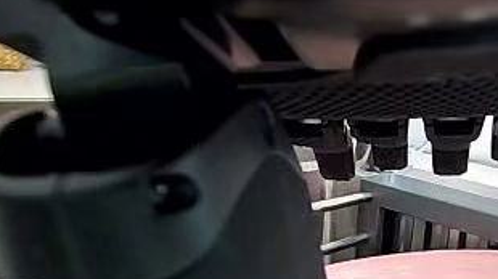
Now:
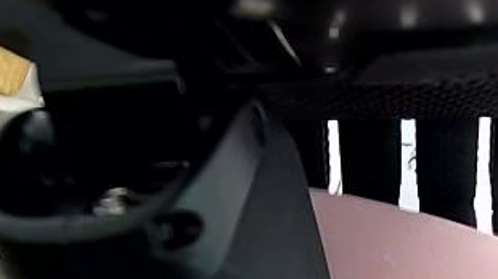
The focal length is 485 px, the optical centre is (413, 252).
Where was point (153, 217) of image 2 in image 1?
on the gripper
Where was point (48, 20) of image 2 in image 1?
on the gripper
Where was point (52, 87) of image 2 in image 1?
on the gripper
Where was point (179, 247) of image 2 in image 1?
on the gripper
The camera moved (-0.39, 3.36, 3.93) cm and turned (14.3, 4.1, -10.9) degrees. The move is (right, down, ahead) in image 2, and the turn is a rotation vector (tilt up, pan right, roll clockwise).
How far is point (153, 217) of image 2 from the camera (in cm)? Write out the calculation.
Same point in image 1: it moves with the camera, so can't triangulate
Depth ≈ 4.3 cm
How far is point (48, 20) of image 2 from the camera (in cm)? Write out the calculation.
Same point in image 1: it moves with the camera, so can't triangulate
Depth ≈ 5.0 cm
